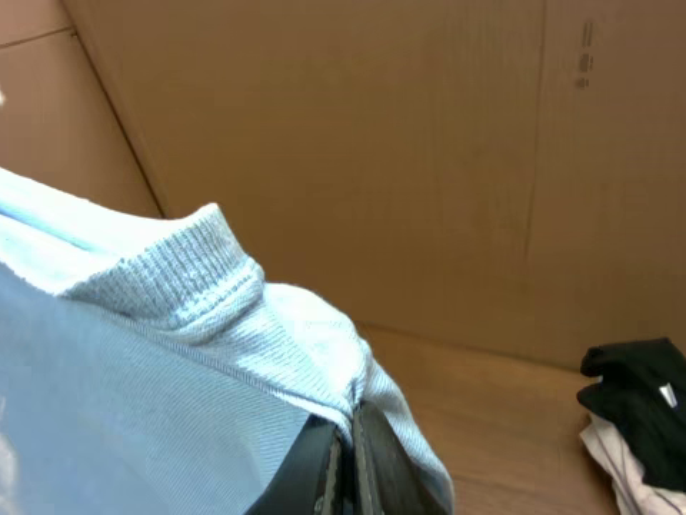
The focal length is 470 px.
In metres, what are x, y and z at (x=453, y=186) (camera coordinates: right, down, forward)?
(0.171, -0.109, 0.713)

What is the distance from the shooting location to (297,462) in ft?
0.217

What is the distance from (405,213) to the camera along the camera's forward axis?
78.7cm

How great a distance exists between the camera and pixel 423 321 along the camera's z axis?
36.43 inches

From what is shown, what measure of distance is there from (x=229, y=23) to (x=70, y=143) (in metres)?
0.483

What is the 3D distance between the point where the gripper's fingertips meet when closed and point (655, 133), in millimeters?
616

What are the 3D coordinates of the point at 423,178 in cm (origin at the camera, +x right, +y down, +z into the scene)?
(12.8, -12.5, 73.0)

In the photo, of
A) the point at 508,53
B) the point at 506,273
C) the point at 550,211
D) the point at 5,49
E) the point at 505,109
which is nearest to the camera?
the point at 508,53

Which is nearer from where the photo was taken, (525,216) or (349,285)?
(525,216)

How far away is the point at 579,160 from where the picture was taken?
60.6 centimetres

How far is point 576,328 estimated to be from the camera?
76.5cm

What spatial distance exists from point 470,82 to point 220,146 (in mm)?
504

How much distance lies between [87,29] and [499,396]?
1.032 metres

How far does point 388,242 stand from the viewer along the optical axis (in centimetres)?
84.5

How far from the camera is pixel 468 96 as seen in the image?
62.2 centimetres

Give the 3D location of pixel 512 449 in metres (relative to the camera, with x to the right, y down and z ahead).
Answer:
(0.261, 0.296, 0.709)

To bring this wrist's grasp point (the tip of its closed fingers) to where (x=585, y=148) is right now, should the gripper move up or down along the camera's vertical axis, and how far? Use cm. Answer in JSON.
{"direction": "up", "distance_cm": 17.6}

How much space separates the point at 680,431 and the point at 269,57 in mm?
753

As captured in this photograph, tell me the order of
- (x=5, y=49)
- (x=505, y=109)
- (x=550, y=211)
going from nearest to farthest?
(x=505, y=109)
(x=550, y=211)
(x=5, y=49)

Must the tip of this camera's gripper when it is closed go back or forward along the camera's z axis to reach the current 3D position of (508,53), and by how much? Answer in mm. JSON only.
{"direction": "forward", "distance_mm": 474}

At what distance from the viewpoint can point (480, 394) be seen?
81.2cm

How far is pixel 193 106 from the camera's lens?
0.876 m

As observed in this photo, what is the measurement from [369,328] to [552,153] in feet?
1.781

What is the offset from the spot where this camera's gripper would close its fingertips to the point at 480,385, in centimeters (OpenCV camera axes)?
(24.7, 19.5, 73.3)

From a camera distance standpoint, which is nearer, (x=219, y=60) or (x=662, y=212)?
(x=662, y=212)

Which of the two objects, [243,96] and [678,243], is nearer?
[678,243]
